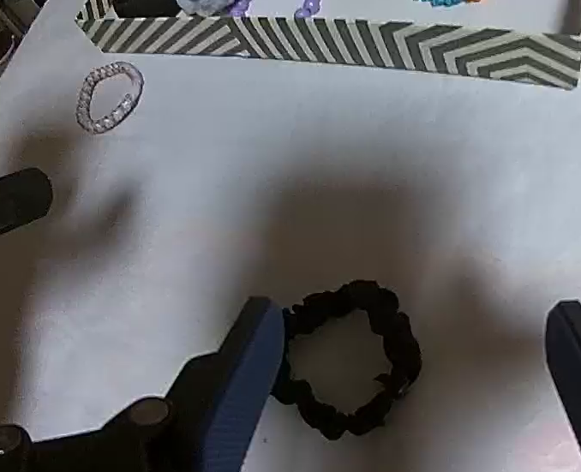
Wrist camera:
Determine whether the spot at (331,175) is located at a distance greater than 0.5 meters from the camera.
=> no
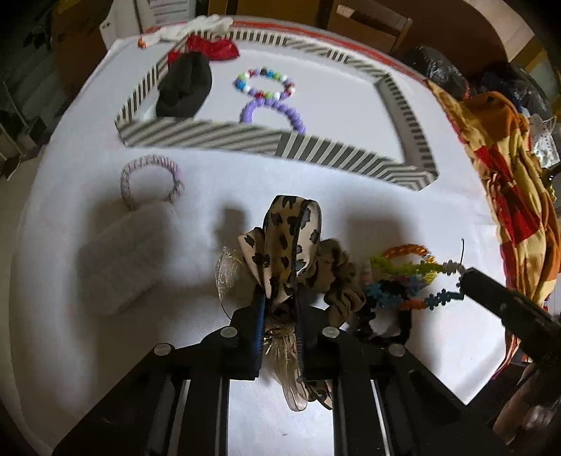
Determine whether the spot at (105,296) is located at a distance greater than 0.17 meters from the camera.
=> no
